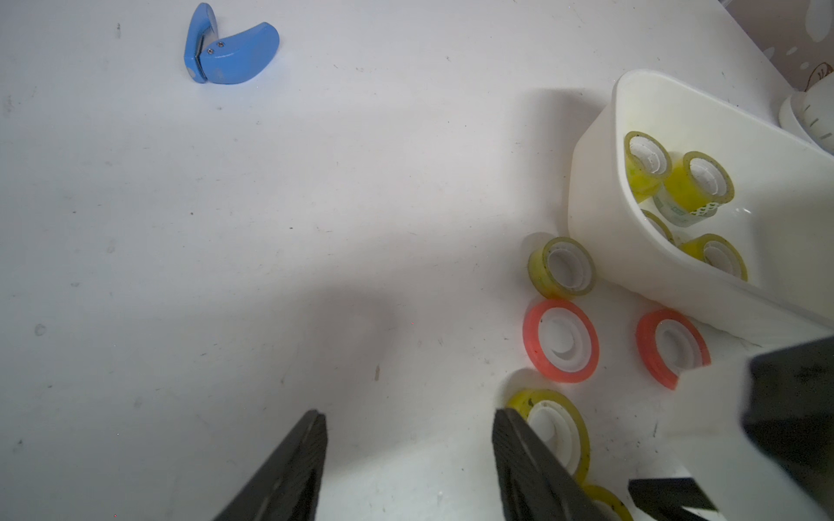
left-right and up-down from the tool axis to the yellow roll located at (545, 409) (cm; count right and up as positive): 7.9, -6.7
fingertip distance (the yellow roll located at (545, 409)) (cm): 11.7
